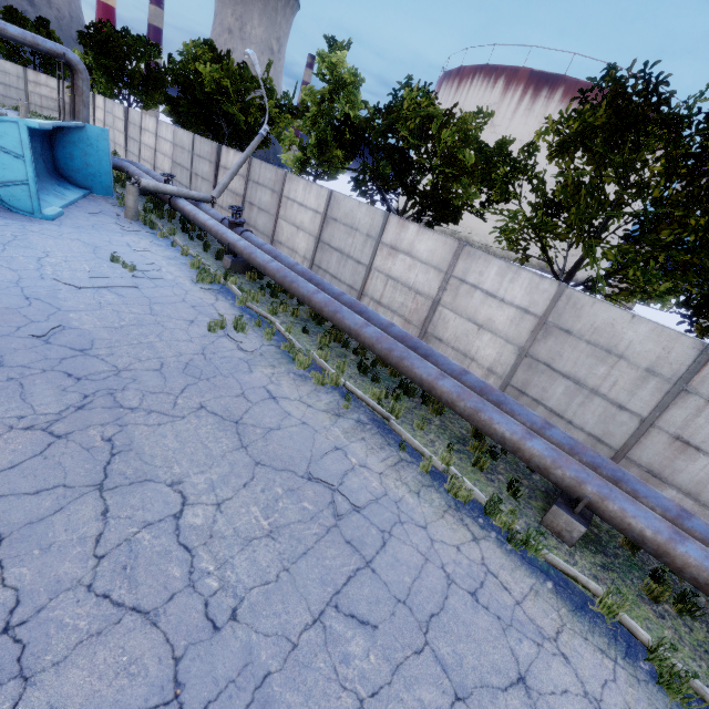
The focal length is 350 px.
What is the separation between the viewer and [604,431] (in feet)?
26.8

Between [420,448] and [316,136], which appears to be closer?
[420,448]

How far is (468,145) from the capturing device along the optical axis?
13.8 meters

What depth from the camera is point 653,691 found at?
4438 millimetres

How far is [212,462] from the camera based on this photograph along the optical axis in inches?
211

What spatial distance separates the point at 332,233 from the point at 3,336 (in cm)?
984

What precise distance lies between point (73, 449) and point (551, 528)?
7.72 meters

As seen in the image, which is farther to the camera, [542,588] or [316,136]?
[316,136]

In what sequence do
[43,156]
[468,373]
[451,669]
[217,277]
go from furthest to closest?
1. [43,156]
2. [217,277]
3. [468,373]
4. [451,669]

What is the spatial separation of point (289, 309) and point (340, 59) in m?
16.6

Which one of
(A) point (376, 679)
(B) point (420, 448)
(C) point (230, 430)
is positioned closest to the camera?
(A) point (376, 679)

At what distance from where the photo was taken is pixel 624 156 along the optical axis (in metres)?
8.25

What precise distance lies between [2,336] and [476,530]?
8897 mm

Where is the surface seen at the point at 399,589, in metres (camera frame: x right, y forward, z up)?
(0.58, 4.55, -3.02)

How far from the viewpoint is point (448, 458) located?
6793mm

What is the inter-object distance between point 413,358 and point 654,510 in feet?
16.4

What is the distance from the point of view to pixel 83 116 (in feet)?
56.7

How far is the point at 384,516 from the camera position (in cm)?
550

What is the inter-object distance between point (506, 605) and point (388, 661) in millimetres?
2000

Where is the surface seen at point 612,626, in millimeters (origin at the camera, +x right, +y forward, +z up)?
(3687, 5074, -3893)

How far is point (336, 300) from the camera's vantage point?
9.87 metres

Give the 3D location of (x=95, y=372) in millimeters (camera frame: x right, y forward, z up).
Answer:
(-4555, 6242, -322)

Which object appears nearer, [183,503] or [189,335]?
[183,503]
